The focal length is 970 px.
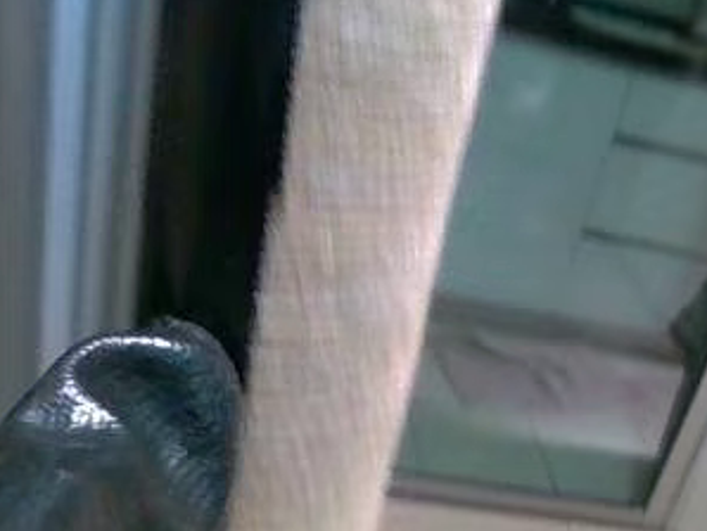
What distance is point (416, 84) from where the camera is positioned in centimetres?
9.6

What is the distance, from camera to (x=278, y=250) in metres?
0.10

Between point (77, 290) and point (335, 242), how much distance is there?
3.6 centimetres

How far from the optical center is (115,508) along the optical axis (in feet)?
0.24

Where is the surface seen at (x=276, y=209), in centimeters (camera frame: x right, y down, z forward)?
(-0.8, -0.5, 9.9)

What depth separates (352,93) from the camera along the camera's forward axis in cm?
9.5

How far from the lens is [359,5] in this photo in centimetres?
9.3

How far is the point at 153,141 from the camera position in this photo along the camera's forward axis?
110mm

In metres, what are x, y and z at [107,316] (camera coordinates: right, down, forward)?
(-0.029, 0.007, 0.118)

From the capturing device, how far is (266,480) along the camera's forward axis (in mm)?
107

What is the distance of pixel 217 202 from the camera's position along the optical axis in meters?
0.10

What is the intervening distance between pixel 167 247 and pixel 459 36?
1.49 inches

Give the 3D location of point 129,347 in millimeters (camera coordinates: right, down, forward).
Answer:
(-20, 8, 88)

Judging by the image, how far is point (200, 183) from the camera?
0.10 m

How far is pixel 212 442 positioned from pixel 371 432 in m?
0.03

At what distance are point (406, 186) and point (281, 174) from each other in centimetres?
1.3
